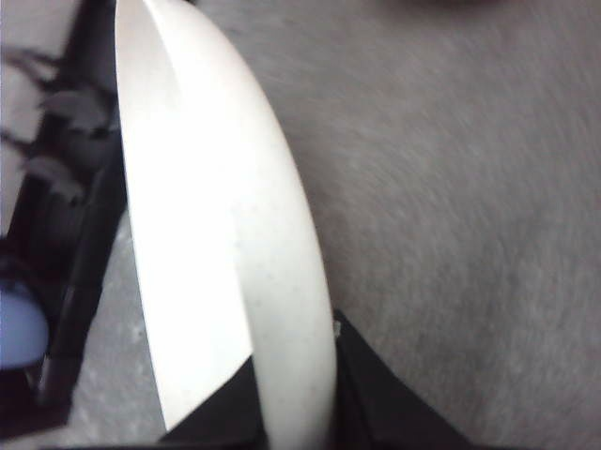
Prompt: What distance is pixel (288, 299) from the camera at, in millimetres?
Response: Estimated at 67 mm.

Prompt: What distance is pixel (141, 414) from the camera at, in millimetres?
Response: Estimated at 260 mm.

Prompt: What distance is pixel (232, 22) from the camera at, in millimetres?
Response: Estimated at 260 mm.

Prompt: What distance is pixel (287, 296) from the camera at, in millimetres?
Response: Estimated at 67 mm.

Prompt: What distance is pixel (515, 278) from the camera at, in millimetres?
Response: Estimated at 155 mm.

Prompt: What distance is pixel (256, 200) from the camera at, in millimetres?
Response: Estimated at 66 mm.

